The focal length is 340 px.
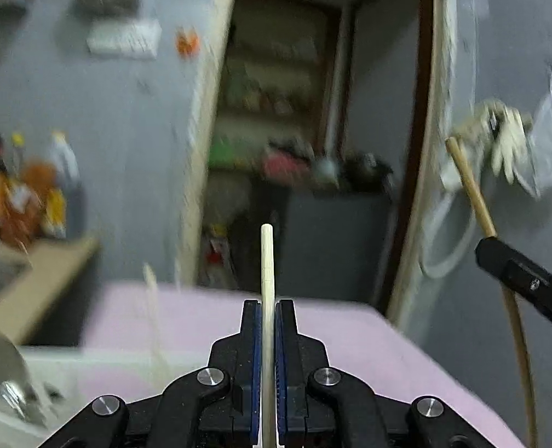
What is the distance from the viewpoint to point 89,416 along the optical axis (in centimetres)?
5.9

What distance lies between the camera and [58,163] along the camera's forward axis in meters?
0.629

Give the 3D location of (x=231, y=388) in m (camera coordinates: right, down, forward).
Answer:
(-0.011, 0.042, 0.077)

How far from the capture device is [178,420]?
0.061m

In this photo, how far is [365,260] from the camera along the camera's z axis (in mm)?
1432

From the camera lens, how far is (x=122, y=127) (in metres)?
0.723

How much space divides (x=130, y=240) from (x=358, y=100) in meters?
1.518

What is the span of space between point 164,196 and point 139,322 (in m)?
0.433

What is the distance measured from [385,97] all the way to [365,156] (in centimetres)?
38.4

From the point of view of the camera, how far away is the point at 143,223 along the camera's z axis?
790mm

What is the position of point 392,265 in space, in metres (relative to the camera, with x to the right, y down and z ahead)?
(0.416, 0.145, 1.141)

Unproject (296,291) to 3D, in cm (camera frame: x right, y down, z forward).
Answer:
(8.5, 27.5, 135.9)

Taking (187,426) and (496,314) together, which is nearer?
(187,426)

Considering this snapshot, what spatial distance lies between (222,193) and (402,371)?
184.3cm

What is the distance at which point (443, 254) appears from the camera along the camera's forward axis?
40.39 inches

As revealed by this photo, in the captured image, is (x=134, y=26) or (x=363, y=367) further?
(x=134, y=26)

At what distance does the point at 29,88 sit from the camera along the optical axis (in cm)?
62.7

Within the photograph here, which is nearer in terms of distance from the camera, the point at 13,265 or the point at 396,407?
the point at 396,407

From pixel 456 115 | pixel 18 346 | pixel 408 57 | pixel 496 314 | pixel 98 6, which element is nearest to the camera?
pixel 18 346

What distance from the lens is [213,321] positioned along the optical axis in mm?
463

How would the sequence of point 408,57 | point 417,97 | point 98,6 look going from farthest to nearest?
point 408,57 → point 417,97 → point 98,6

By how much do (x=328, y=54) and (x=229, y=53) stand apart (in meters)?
0.644

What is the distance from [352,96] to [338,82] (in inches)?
7.36
